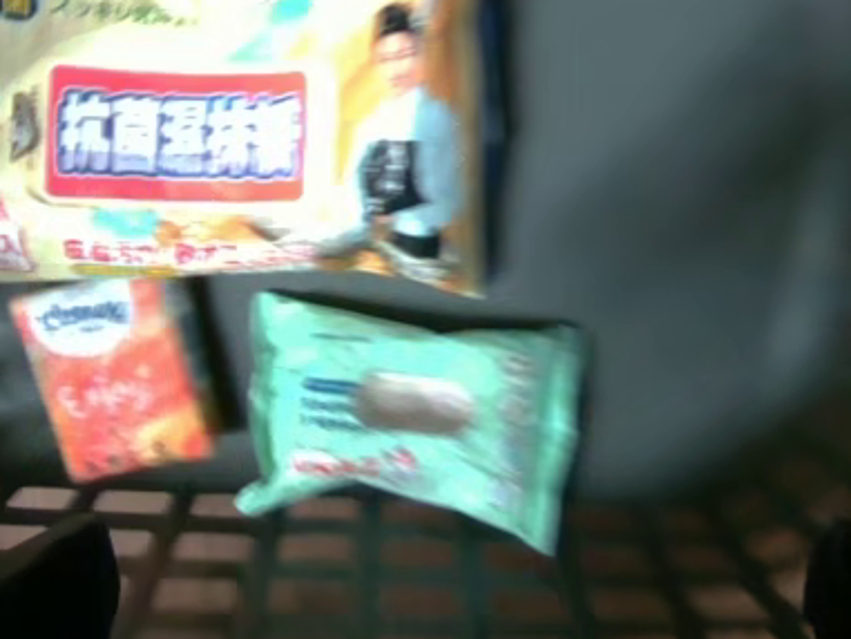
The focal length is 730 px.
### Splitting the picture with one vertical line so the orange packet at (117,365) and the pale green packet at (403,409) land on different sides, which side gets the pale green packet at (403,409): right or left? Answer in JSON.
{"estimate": "right"}

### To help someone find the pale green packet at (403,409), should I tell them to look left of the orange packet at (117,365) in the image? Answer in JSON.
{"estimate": "no"}

